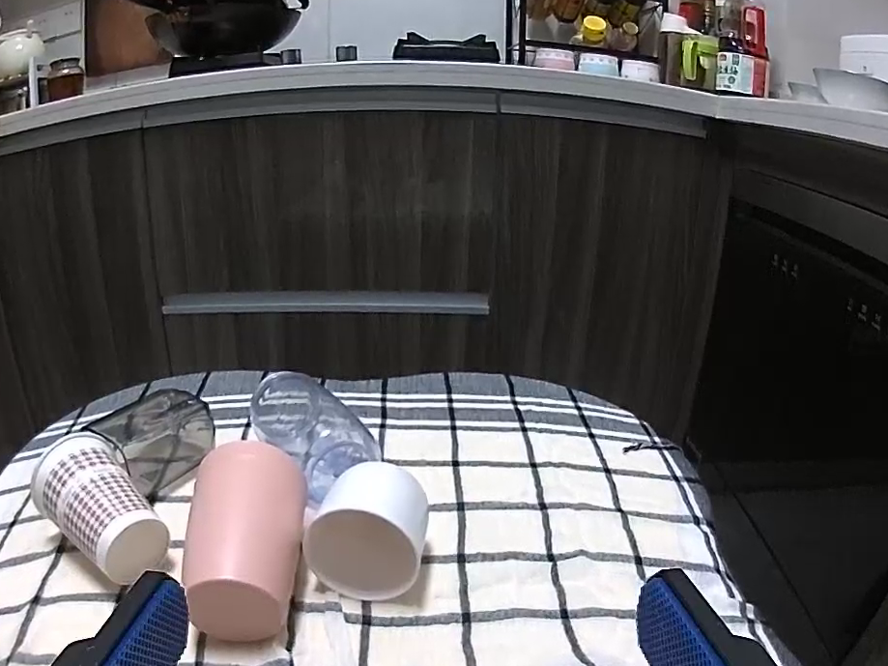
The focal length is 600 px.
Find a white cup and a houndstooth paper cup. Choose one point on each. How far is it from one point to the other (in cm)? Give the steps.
White cup: at (370, 532), depth: about 31.8 cm
Houndstooth paper cup: at (100, 505), depth: about 32.5 cm
Offset across the image: about 16.8 cm
Depth offset = 32.5 - 31.8 = 0.7 cm
Total distance = sqrt(offset across the image^2 + depth offset^2) = sqrt(16.8^2 + 0.7^2) = 16.8 cm
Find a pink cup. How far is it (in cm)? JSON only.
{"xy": [244, 538], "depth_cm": 30.3}
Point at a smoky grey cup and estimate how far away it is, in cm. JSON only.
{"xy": [164, 432], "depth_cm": 42.8}
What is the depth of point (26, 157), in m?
0.856
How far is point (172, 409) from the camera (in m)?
0.434
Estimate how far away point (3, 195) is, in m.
0.889
